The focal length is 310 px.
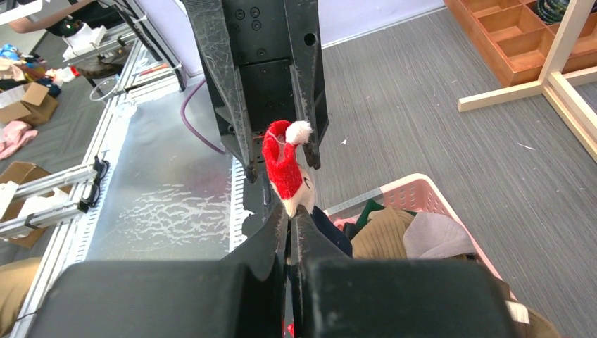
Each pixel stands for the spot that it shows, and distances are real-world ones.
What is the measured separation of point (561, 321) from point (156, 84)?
3.440 ft

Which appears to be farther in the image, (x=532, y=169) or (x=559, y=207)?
(x=532, y=169)

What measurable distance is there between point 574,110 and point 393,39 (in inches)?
15.66

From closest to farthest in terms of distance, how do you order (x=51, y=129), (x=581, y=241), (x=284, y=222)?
(x=284, y=222) → (x=581, y=241) → (x=51, y=129)

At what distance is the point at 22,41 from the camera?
368.7 centimetres

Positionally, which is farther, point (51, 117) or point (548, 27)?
point (51, 117)

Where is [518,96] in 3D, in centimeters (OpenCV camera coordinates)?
(38.6, -13.2, 51.9)

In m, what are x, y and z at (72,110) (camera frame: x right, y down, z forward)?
(-2.048, -0.569, 2.772)

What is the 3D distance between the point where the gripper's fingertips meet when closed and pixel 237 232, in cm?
42.2

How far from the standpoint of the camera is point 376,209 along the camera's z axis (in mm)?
399

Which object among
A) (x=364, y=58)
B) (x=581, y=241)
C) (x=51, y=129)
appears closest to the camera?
(x=581, y=241)

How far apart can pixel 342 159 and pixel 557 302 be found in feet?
1.172

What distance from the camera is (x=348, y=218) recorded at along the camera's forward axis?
420 mm

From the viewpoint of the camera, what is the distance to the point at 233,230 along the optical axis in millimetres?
555

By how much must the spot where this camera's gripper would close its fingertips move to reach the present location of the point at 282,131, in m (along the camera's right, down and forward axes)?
(-0.003, -0.037, -0.010)

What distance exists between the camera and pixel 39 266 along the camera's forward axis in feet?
2.191

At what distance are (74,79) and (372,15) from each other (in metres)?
3.529

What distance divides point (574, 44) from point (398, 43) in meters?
0.333

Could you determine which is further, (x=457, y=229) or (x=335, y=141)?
(x=335, y=141)

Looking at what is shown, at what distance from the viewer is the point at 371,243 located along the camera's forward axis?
1.124 ft

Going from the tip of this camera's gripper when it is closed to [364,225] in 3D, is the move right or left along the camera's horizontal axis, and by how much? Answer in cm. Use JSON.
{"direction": "right", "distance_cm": 9.0}

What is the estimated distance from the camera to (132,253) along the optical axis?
1.963ft

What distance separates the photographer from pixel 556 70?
480mm

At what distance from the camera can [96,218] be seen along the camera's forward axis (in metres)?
0.690

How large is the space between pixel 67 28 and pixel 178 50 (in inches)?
27.04

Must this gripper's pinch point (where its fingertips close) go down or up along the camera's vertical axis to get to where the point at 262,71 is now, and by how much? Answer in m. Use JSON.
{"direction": "up", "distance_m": 0.089}

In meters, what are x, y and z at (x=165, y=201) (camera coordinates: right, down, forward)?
(-0.276, 0.060, 0.649)
